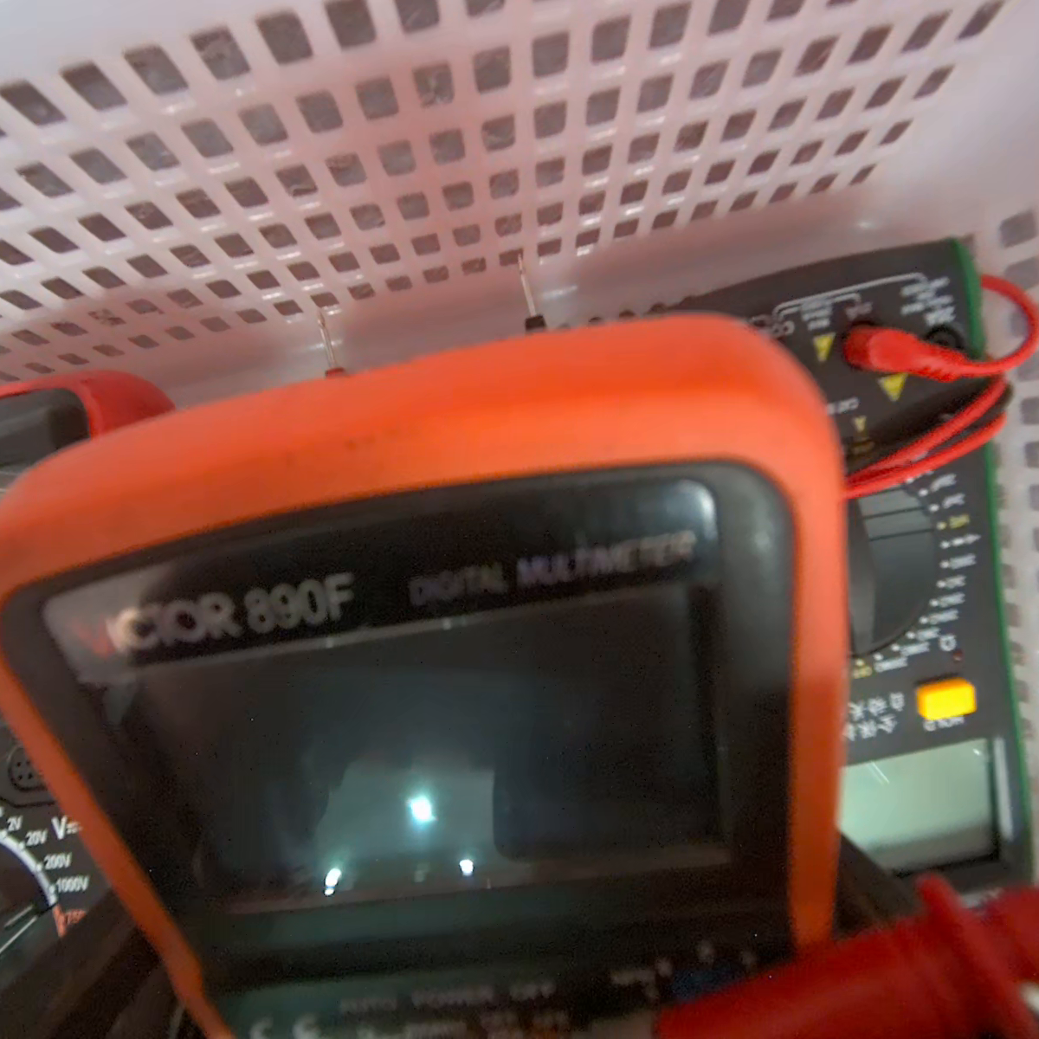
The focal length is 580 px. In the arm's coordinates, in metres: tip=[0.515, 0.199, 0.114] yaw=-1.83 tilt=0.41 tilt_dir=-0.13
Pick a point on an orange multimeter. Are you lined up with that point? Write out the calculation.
Orange multimeter: pixel (443, 539)
Going straight down, the gripper lands at: (501, 842)
Gap right in the picture ≈ -0.003 m
Gap up in the picture ≈ 0.051 m
Picture right, in the arm's axes = (cos(yaw), sin(yaw)) = (cos(-1.83), sin(-1.83)) = (-0.256, -0.967)
Picture up, in the arm's axes = (-sin(yaw), cos(yaw)) = (0.967, -0.256)
Move = gap right * picture right + gap up * picture up = -0.003 * (-0.256, -0.967) + 0.051 * (0.967, -0.256) = (0.050, -0.010) m
Target = tip + move = (0.515, 0.199) + (0.050, -0.010) = (0.565, 0.189) m
Distance to move = sqrt(0.050^2 + (-0.010)^2) = 0.051 m
Lined up (within 0.02 m)? 0.051 >= 0.02, so no
